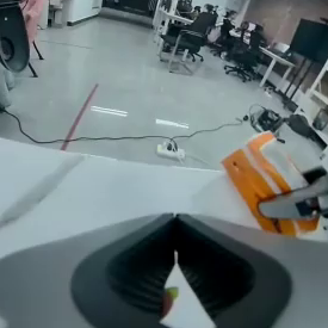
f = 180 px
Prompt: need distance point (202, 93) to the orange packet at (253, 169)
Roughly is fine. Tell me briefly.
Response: As the crow flies, point (202, 93) to the orange packet at (253, 169) is 2.1 m.

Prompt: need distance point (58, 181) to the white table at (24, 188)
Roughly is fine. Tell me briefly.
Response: As the crow flies, point (58, 181) to the white table at (24, 188) is 0.1 m.

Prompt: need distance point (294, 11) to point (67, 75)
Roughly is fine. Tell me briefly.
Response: As the crow flies, point (294, 11) to point (67, 75) is 5.0 m.

